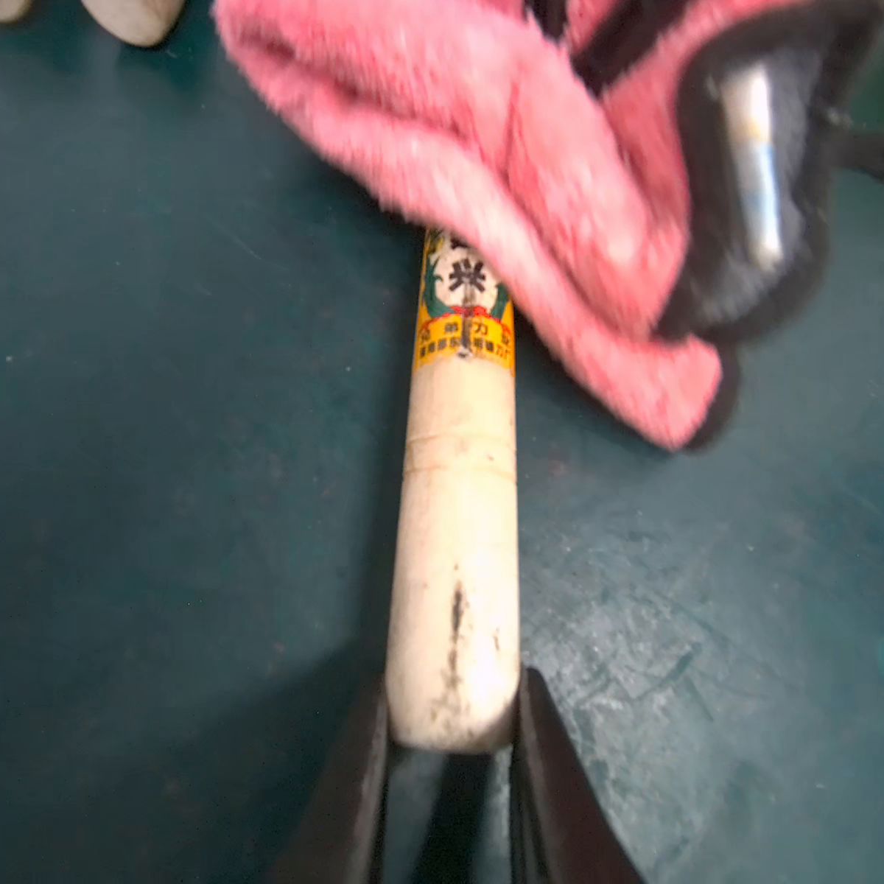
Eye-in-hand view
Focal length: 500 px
My camera shows the pink fuzzy rag at (436,96); should I move up or down in this frame to point straight at it? Return JSON.
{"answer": "up"}

Going 2cm along the direction the fingers point: short of the pink fuzzy rag at (436,96) still? Return JSON.
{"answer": true}

How far do I need to slide sideways to line up with the pink fuzzy rag at (436,96) (cm)? Return JSON. Use signs: + is right.
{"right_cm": -0.2}

